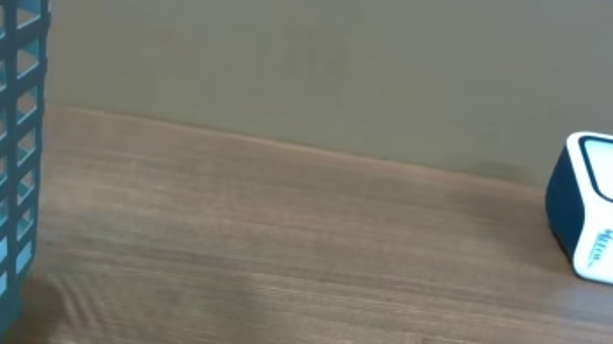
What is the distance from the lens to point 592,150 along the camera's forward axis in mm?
516

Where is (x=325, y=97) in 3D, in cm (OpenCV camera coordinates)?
(2.0, -7.8, 61.4)

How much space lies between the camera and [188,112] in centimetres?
63.2

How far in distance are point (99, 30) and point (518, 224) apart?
1.526 ft

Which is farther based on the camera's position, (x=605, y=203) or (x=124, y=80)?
(x=124, y=80)

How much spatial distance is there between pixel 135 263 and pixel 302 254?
0.128 metres

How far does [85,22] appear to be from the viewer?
596 millimetres

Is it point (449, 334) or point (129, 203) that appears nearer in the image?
point (449, 334)

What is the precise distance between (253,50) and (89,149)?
0.193 m

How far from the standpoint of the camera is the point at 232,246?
0.444m

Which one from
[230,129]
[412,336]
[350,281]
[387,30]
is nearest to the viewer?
[412,336]

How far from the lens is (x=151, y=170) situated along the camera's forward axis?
53.3 cm

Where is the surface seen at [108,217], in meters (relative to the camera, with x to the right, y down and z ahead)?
(-0.158, 0.037, 0.450)

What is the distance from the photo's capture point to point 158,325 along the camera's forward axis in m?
0.353

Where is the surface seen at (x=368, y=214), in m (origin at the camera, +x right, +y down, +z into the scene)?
(0.055, 0.039, 0.521)

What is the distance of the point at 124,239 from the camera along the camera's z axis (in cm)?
42.9

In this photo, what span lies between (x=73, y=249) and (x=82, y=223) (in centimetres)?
3.6

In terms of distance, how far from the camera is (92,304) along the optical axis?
0.360 metres

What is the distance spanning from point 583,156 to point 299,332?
1.017ft

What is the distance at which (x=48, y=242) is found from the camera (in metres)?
0.409

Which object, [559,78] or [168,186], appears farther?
[559,78]

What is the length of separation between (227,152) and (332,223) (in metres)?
0.153

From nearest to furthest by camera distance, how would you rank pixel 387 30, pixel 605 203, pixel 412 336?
1. pixel 412 336
2. pixel 605 203
3. pixel 387 30
